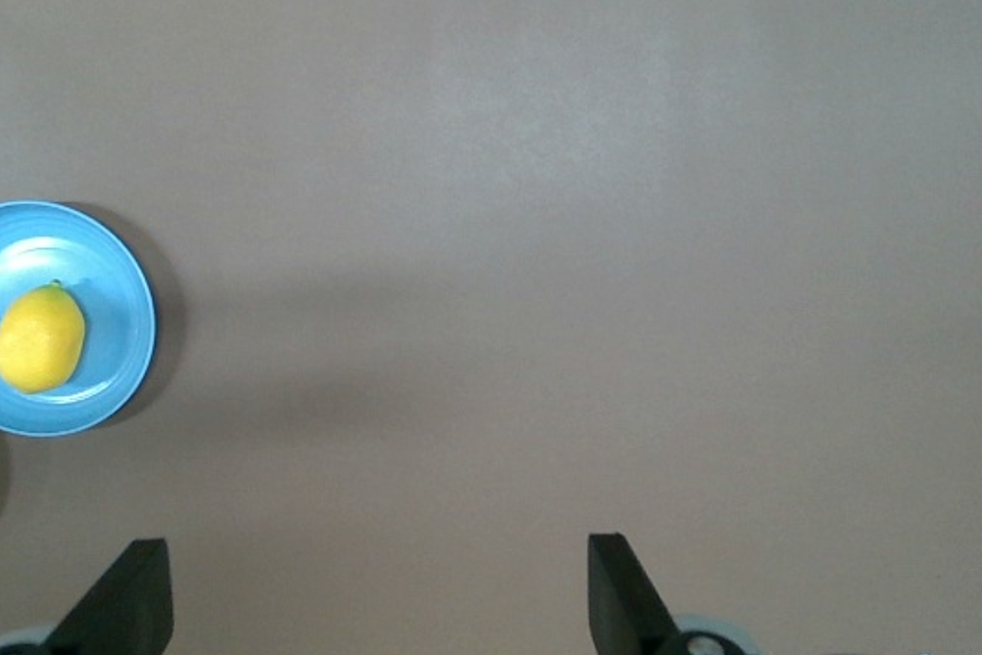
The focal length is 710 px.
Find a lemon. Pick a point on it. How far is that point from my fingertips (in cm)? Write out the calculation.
Where the fingertips would meet: pixel (381, 545), depth ≈ 16.4 cm
Lemon: pixel (39, 340), depth ≈ 54.6 cm
Forward = object depth - fingertip depth = 54.6 - 16.4 = 38.2 cm
Right of the fingertips ≈ -29.0 cm
Down from the fingertips ≈ -1.9 cm
Total distance = √(forward² + right² + down²) = √(38.2² + (-29.0)² + (-1.9)²) = 48.0 cm
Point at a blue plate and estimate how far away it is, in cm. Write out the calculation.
Location: (10, 248)
Edges: (35, 202), (35, 435)
Span in pixels = 435 - 202 = 233 px
Physical span ≈ 19.5 cm
Depth = focal length × physical span / span in pixels = 710 × 19.5 / 233 = 59.4 cm
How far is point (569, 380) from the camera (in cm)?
61.1
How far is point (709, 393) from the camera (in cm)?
61.3
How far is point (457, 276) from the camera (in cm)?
60.1
